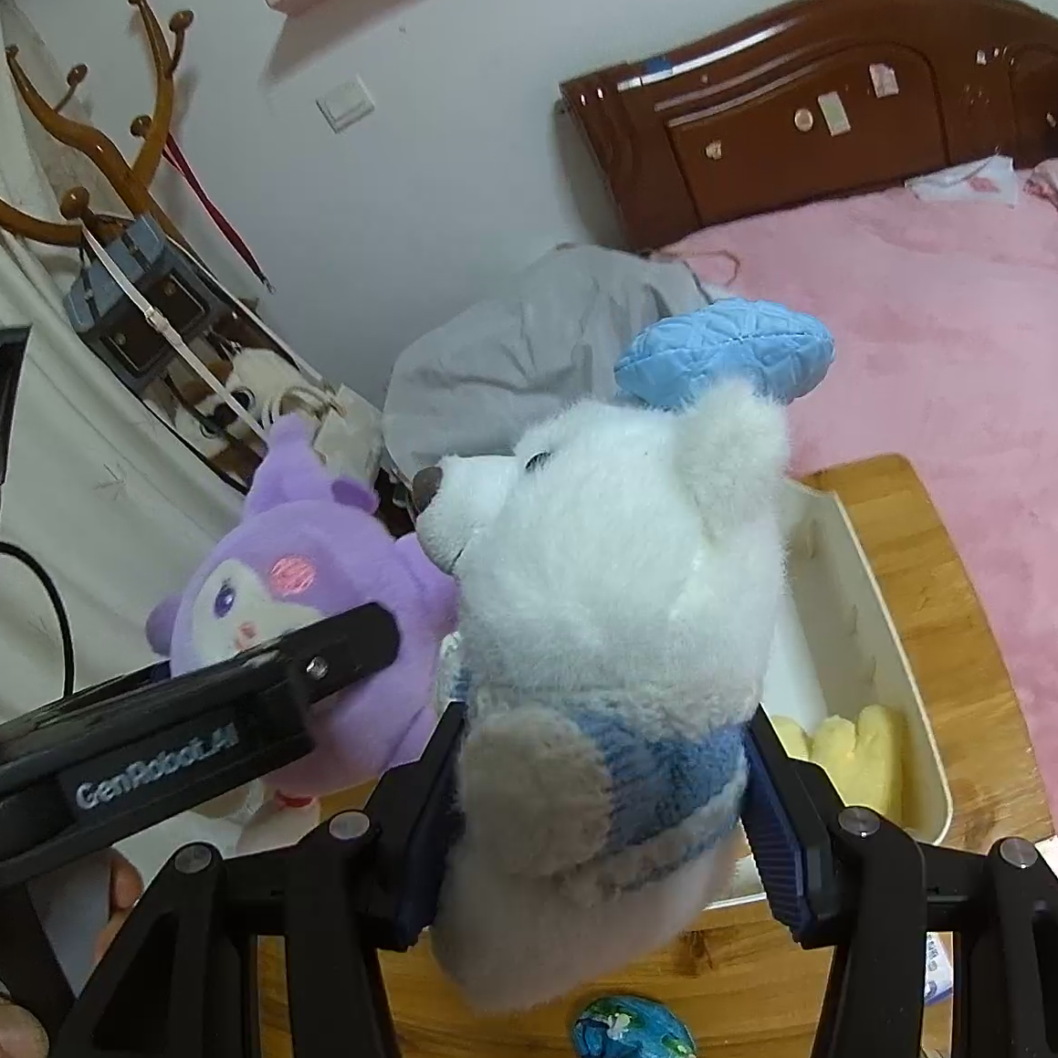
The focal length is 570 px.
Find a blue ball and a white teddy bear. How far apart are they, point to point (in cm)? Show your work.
Blue ball: pixel (632, 1049), depth: about 22.7 cm
White teddy bear: pixel (625, 600), depth: about 7.8 cm
Difference in the image plane: about 26.1 cm
Depth difference = 22.7 - 7.8 = 14.9 cm
Distance = sqrt(difference in the image plane^2 + depth difference^2) = sqrt(26.1^2 + 14.9^2) = 30.1 cm
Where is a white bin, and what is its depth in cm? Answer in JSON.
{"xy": [890, 654], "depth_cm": 26.4}
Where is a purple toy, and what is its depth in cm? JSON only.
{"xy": [278, 600], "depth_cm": 13.7}
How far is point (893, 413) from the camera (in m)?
0.572
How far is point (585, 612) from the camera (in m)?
0.078
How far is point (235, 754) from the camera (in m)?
0.085
